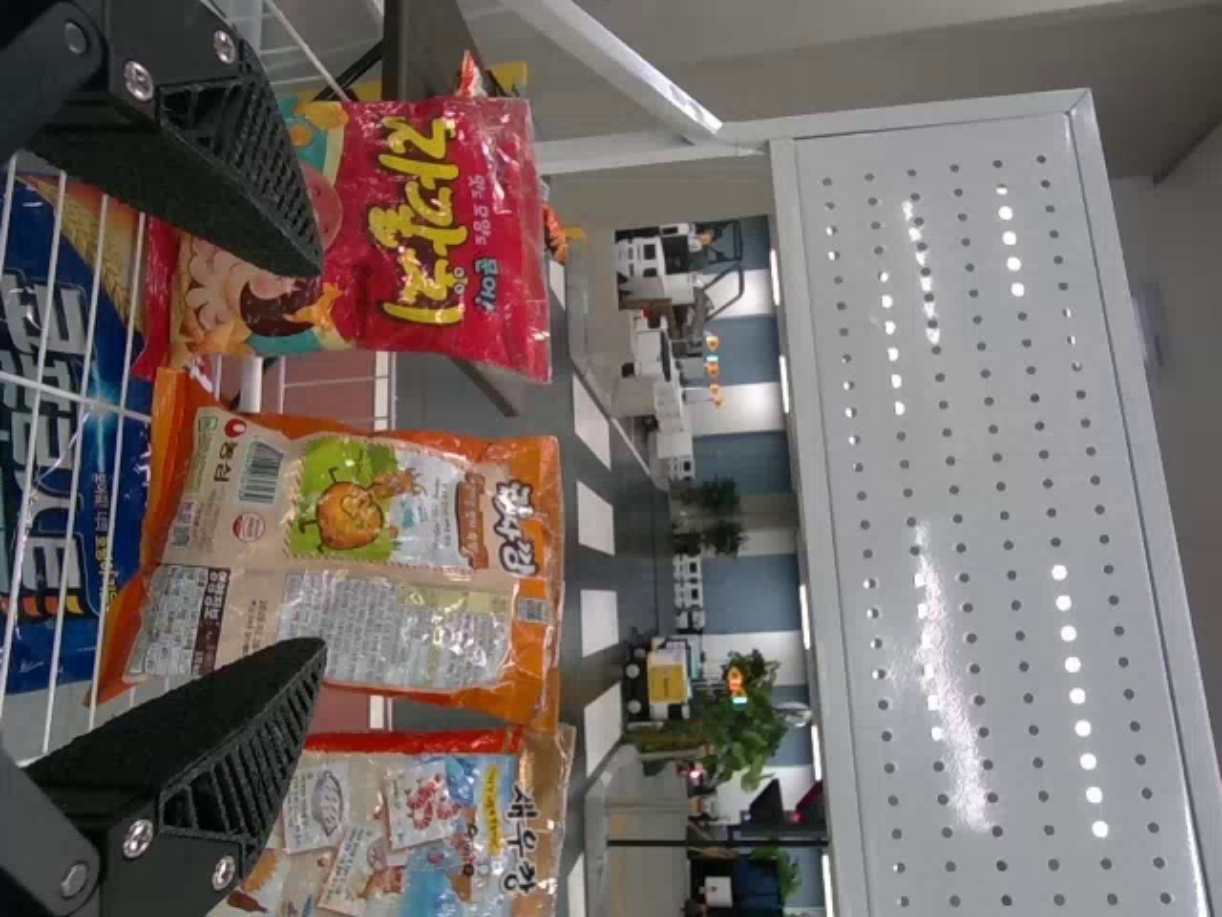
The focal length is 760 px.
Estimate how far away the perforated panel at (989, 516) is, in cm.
39.7
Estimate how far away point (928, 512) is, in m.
0.409
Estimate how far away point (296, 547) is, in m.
0.373
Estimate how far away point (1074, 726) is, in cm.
37.6
